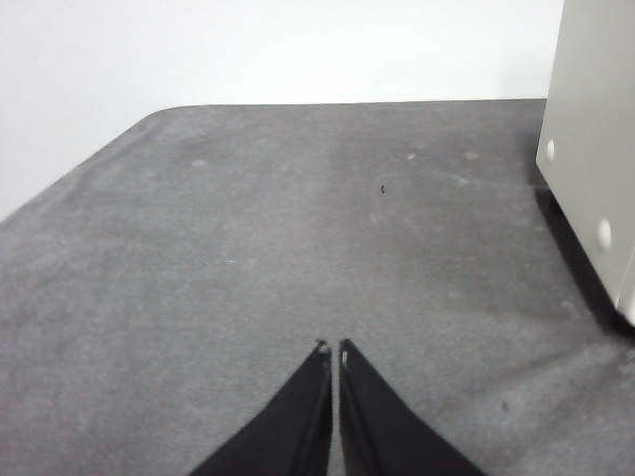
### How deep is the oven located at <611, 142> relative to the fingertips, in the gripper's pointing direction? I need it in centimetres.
17.3

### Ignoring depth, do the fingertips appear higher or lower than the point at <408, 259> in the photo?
lower

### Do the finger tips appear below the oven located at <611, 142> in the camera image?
yes

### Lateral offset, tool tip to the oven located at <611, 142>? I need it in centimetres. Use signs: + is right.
15.5

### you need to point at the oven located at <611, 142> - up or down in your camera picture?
up

